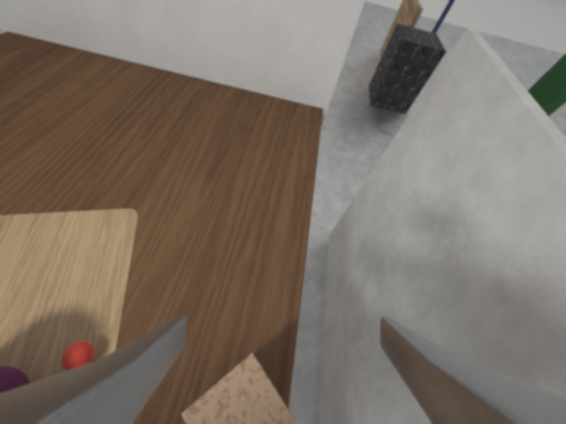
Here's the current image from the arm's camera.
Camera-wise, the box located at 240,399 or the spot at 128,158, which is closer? box located at 240,399
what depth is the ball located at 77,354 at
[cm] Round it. 23
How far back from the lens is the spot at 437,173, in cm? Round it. 43
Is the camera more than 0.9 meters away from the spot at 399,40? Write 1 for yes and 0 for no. 1
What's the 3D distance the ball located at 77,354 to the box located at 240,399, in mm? 176
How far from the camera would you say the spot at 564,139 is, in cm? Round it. 26
